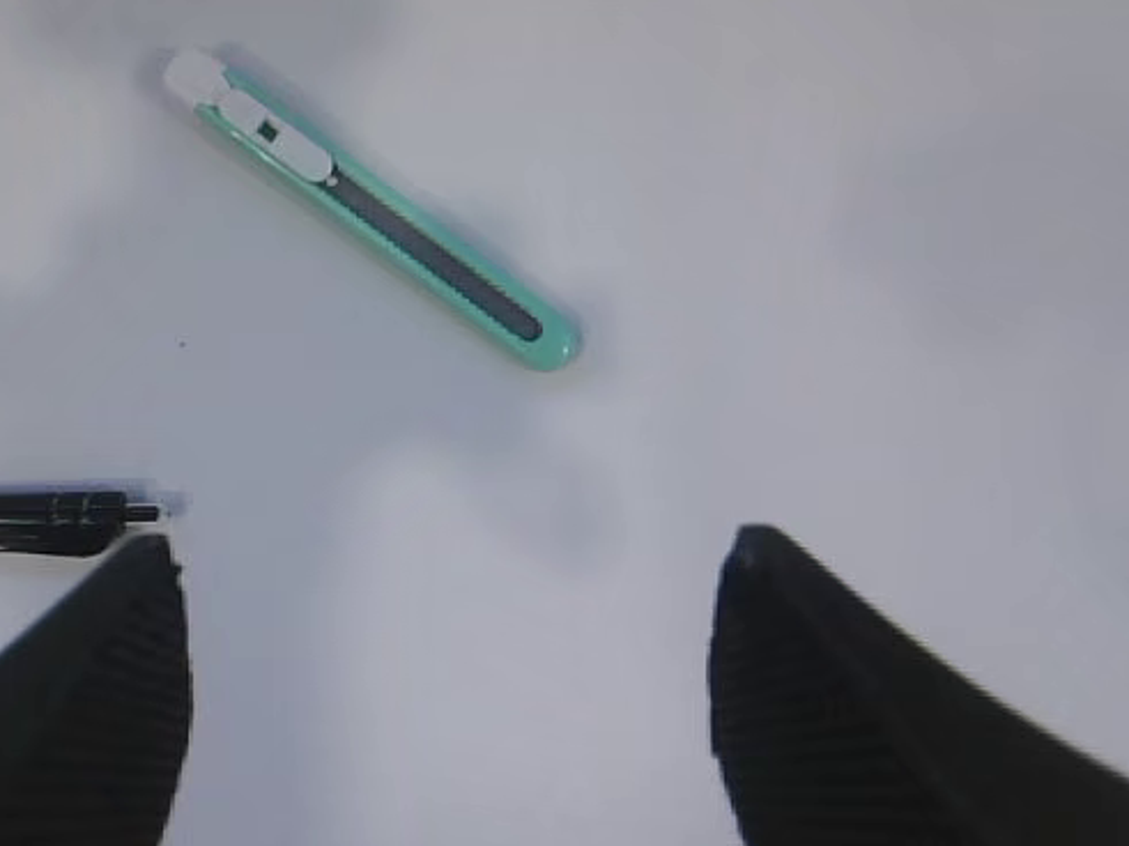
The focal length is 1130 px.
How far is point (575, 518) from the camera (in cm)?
29.2
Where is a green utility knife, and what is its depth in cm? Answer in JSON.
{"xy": [233, 104], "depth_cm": 29.1}
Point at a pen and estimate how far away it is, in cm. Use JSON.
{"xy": [49, 520], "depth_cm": 28.0}
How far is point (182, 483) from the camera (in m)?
0.29
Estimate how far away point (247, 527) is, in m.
0.29
